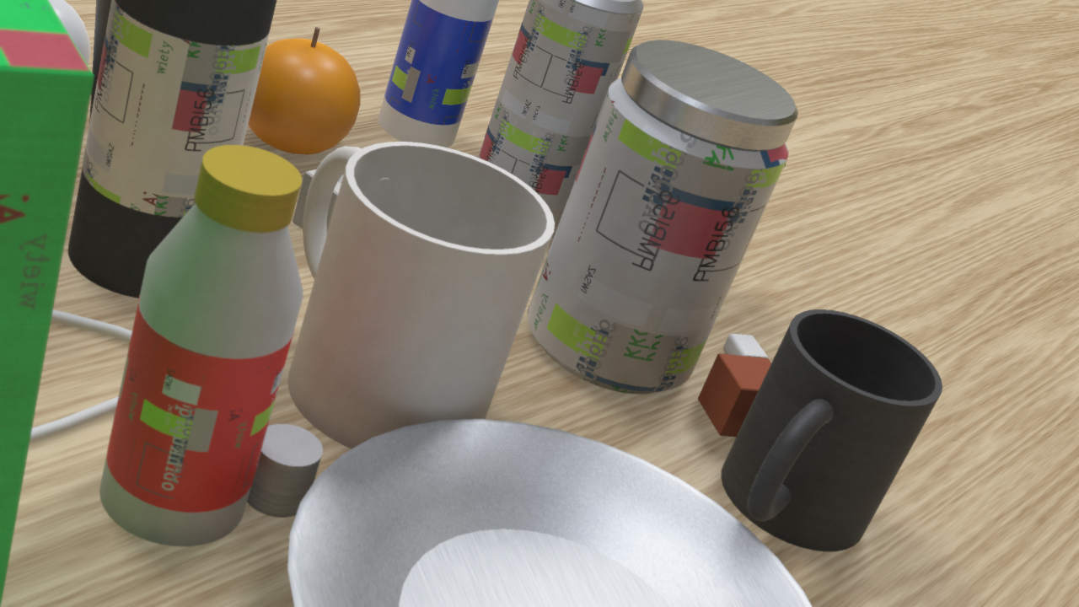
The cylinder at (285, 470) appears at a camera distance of 498 mm.
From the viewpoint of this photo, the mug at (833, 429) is 565 mm away.
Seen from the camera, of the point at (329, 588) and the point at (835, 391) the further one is the point at (835, 391).
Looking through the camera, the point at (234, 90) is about 560 mm away.
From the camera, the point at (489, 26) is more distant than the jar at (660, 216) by 180 mm.
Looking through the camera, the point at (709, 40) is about 1125 mm away.
